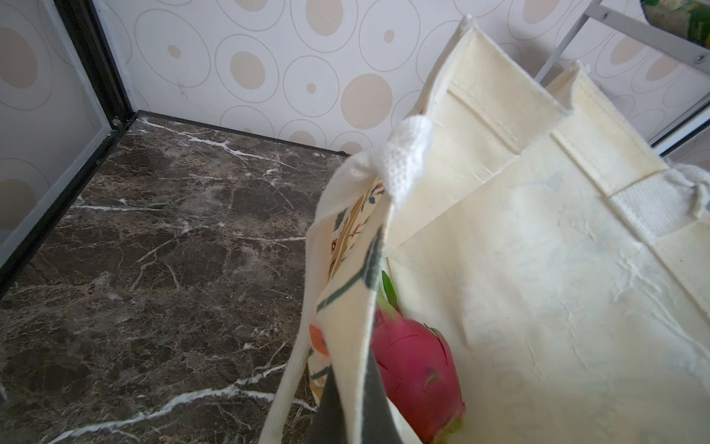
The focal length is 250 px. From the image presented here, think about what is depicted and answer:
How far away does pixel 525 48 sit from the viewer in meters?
0.455

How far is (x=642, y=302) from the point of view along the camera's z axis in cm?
17.9

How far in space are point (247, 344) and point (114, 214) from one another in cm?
23.5

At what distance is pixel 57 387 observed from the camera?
21.6 centimetres

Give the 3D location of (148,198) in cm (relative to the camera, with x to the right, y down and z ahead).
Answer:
(-28.1, -3.2, 34.3)

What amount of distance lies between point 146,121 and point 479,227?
1.745 ft

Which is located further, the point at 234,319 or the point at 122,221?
the point at 122,221

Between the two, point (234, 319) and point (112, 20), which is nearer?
point (234, 319)

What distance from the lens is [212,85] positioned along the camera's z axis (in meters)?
0.444

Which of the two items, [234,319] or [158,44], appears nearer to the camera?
[234,319]

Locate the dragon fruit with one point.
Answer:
[415,373]

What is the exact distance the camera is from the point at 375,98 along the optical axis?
0.497 metres

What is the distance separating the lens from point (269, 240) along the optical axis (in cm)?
36.2

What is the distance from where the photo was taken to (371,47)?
1.406 ft

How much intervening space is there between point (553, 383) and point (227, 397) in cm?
30.4

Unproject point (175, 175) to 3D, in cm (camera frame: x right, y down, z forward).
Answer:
(-26.7, -6.7, 37.7)

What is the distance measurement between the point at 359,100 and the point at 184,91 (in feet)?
1.050

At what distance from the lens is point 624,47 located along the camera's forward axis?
0.468m
